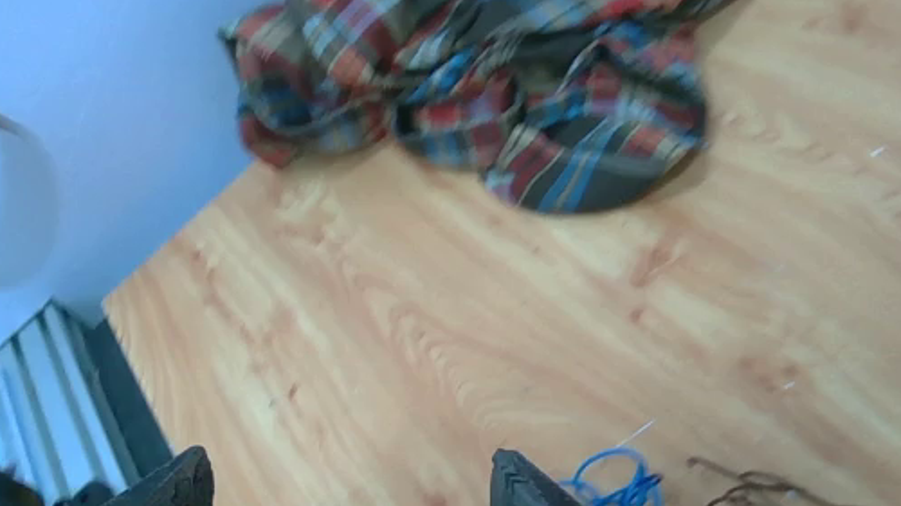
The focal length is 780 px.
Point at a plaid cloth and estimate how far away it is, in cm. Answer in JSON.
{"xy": [494, 49], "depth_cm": 44.6}
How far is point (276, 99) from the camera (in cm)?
52.3
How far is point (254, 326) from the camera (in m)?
0.525
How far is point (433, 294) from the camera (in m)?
0.466
